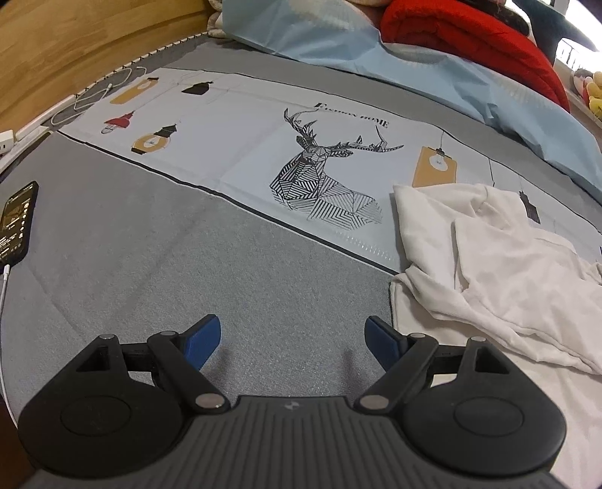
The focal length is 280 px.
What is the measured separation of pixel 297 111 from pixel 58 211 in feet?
1.267

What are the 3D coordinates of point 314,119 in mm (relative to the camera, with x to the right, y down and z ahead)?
(31, -203, 392)

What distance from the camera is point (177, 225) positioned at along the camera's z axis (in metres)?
0.268

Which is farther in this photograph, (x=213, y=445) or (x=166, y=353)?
(x=166, y=353)

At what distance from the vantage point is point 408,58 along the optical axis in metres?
0.529

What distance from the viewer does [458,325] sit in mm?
208

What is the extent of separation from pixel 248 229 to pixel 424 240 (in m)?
0.169

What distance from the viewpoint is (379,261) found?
25.4cm

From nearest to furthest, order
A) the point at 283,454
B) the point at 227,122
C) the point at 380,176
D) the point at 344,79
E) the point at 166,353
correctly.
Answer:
the point at 283,454 → the point at 166,353 → the point at 380,176 → the point at 227,122 → the point at 344,79

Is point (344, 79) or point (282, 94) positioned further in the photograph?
point (344, 79)

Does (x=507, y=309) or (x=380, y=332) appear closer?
(x=380, y=332)

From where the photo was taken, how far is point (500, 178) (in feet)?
1.169

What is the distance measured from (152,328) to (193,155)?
0.751ft

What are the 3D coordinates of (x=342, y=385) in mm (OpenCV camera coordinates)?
(36, 99, 190)

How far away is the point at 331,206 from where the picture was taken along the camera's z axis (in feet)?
0.951

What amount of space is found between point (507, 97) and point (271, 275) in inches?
26.15

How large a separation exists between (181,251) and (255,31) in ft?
2.187

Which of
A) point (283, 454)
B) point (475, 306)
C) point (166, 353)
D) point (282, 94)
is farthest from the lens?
point (282, 94)

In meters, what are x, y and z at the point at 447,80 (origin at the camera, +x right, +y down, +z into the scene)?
(0.364, -0.408, 0.496)

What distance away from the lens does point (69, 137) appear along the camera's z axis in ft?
1.245

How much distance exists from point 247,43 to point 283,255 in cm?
69.6

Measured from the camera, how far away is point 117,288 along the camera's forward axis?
0.225 metres

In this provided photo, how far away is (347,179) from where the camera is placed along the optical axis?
0.316m
